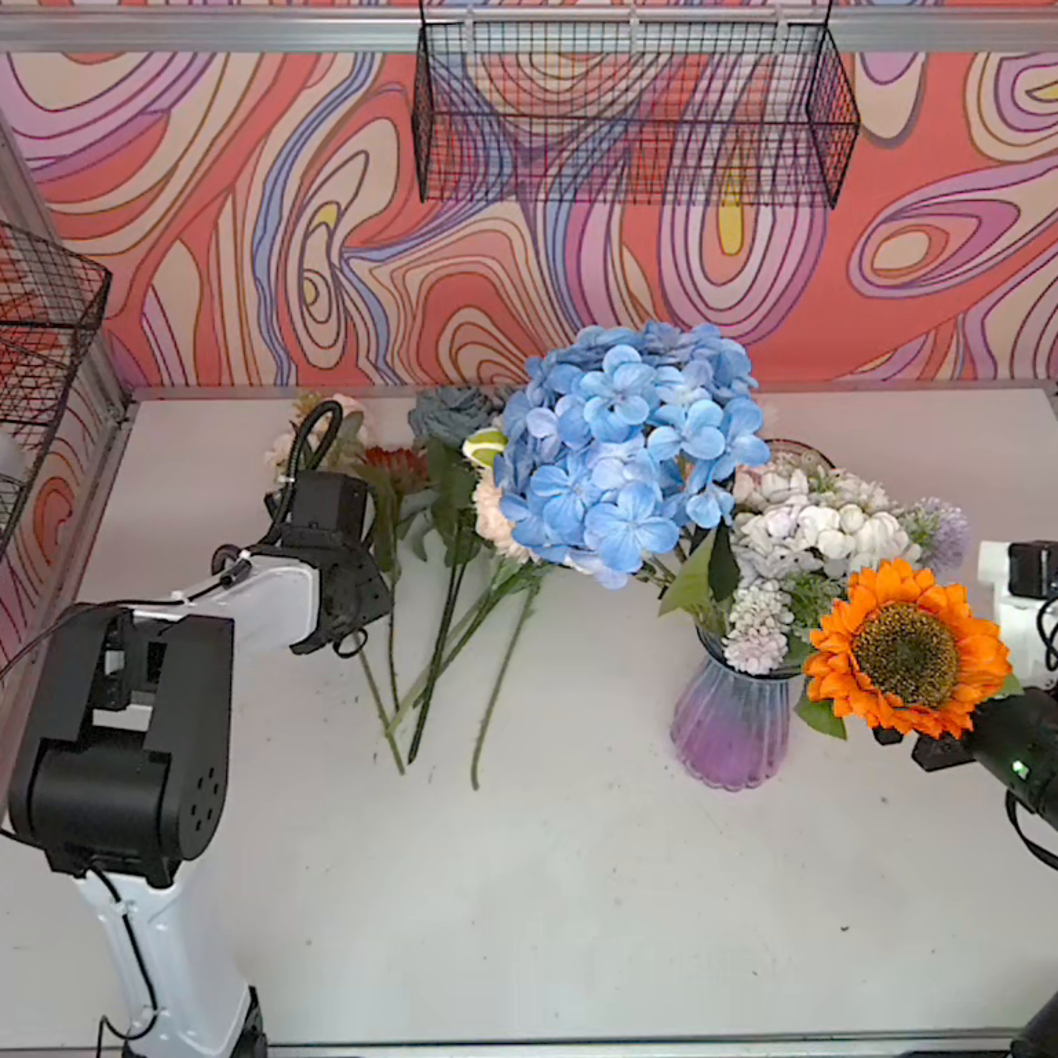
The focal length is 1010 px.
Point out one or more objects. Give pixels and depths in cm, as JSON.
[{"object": "blue hydrangea flower stem", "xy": [613, 434], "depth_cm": 55.7}, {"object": "small pastel flower spray", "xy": [491, 447], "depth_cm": 64.2}]
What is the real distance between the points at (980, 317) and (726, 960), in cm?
81.5
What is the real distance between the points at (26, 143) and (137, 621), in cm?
68.7
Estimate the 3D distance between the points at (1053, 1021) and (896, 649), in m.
0.338
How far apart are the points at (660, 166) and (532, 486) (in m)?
0.616
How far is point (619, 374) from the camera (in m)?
0.576
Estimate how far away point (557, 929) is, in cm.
83.7
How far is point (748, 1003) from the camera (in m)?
0.808
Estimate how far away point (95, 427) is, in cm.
124.8
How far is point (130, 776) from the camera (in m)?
0.508
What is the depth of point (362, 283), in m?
1.168
